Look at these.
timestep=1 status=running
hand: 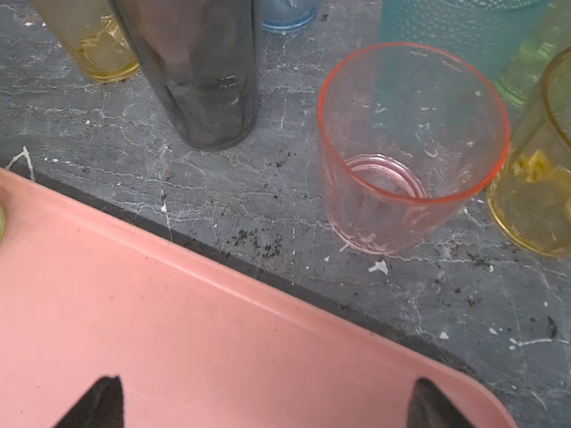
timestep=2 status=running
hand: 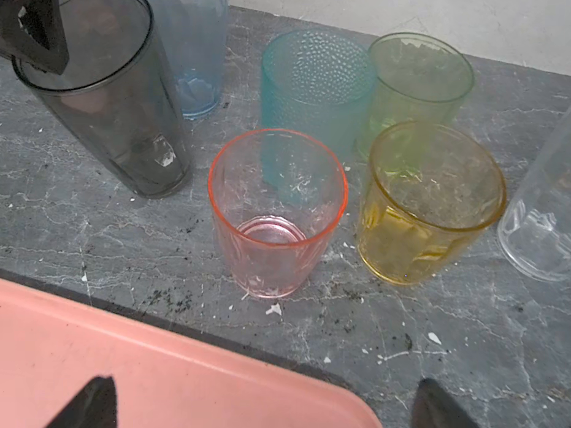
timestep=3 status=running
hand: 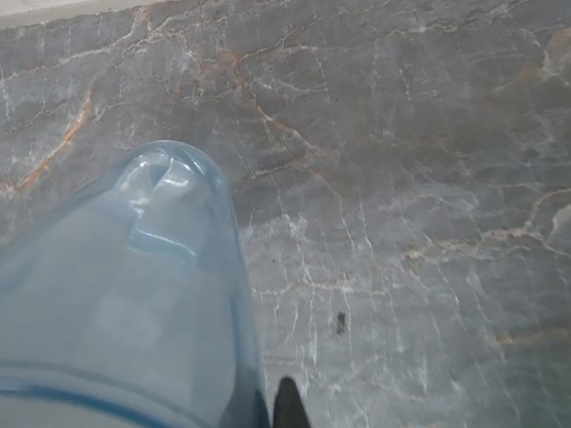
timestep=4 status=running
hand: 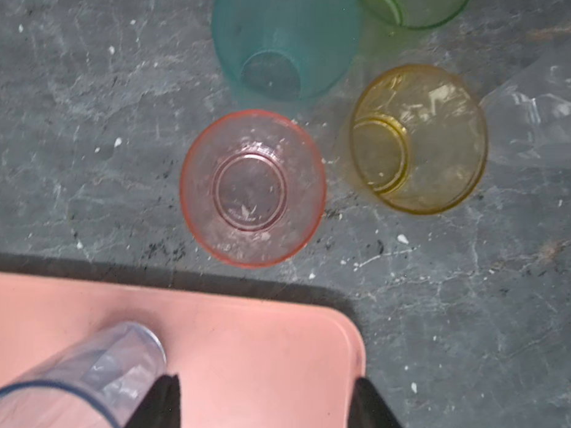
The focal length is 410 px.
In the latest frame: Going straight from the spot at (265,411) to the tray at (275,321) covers 0.061 m.
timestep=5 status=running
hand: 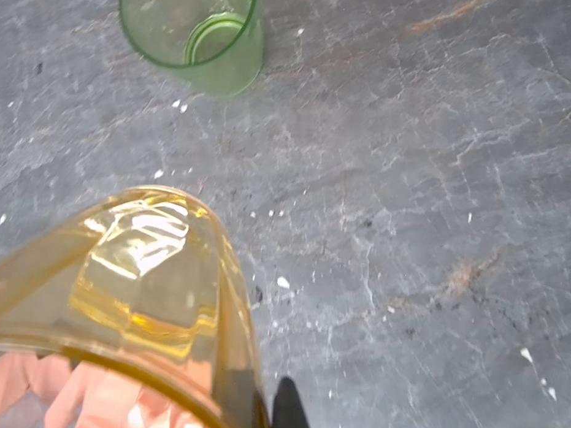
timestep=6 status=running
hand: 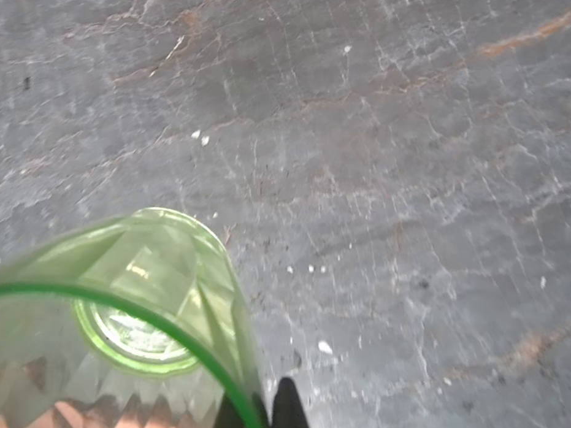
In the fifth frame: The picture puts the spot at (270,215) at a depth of 0.305 m.
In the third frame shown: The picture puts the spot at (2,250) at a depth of 0.260 m.
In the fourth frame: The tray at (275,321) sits 0.324 m from the camera.
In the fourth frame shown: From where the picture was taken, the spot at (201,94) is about 0.316 m away.
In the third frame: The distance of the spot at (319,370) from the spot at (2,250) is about 0.211 m.
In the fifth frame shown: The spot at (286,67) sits 0.307 m from the camera.
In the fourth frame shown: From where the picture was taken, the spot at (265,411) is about 0.325 m away.
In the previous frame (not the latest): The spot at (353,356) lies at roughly 0.296 m from the camera.
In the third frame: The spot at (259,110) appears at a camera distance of 0.222 m.
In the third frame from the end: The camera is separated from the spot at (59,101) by 0.304 m.
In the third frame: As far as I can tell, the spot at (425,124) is 0.198 m from the camera.
